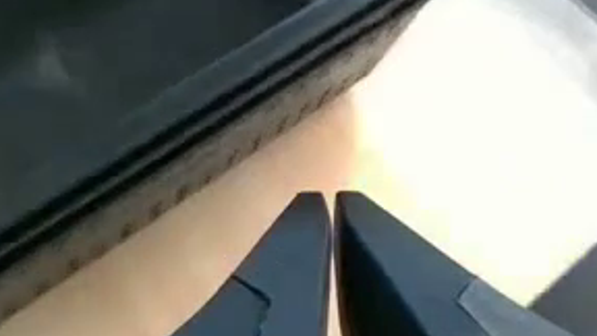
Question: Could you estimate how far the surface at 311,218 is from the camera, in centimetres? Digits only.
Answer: 9.6

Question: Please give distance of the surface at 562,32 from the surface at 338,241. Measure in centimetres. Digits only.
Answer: 155.9

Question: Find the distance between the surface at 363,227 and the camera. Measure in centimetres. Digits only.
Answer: 9.3

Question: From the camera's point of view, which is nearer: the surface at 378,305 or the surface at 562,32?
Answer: surface at 378,305

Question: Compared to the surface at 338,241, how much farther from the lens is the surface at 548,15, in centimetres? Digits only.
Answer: 142.9

